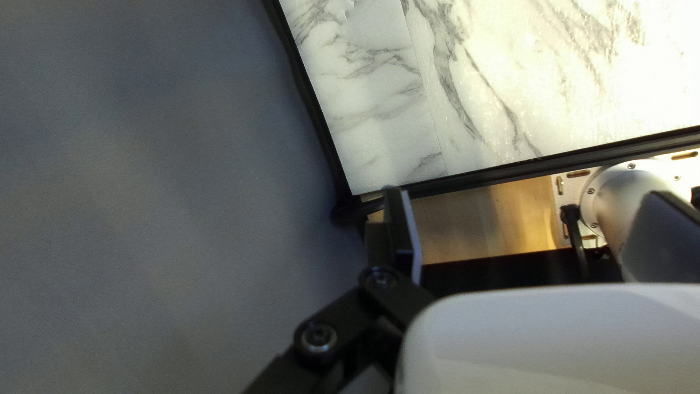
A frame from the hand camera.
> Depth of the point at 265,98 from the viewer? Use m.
Its depth is about 0.518 m.
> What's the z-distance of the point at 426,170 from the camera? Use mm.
594 mm from the camera.
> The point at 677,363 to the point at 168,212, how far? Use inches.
I'd say 14.1 in.
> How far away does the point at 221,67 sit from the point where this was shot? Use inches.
Looks like 17.7 in.
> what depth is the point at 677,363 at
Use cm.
Estimated at 6.3 cm.
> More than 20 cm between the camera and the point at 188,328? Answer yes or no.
Yes.
